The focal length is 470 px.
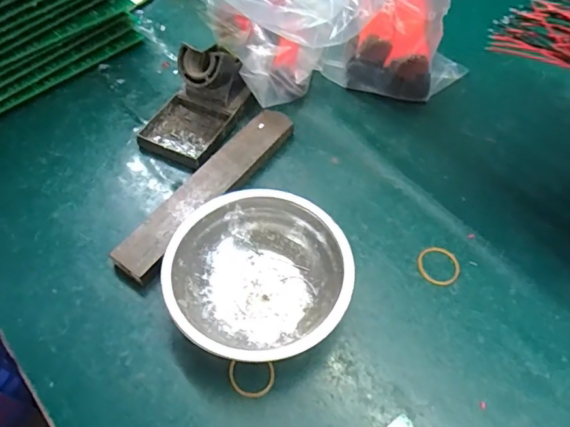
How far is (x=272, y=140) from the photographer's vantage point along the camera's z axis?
1.379 ft

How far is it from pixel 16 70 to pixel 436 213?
420mm

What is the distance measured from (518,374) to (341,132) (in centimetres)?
24.4

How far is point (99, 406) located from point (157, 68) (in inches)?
13.63

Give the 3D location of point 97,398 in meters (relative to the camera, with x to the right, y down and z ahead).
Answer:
(-0.126, 0.125, 0.305)

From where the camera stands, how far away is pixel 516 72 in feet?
1.591

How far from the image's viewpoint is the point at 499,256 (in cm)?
37.2

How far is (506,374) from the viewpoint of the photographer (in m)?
0.322

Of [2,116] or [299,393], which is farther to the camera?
[2,116]

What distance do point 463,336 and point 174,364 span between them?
0.202 m

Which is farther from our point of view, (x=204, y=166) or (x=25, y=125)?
(x=25, y=125)

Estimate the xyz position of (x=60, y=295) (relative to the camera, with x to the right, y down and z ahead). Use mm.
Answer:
(-171, 62, 343)

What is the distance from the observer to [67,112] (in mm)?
455

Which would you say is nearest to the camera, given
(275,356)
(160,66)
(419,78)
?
(275,356)

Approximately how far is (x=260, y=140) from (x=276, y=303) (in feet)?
0.498

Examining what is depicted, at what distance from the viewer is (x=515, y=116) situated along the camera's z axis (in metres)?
0.454

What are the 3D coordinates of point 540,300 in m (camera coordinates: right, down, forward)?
(0.183, 0.063, 0.352)

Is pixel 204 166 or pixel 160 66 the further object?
pixel 160 66

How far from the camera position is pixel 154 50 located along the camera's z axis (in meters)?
0.510

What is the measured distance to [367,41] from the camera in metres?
0.441

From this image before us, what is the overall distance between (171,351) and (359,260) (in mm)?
157

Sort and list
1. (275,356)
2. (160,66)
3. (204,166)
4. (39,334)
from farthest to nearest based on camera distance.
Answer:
(160,66) → (204,166) → (39,334) → (275,356)

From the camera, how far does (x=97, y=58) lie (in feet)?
1.630
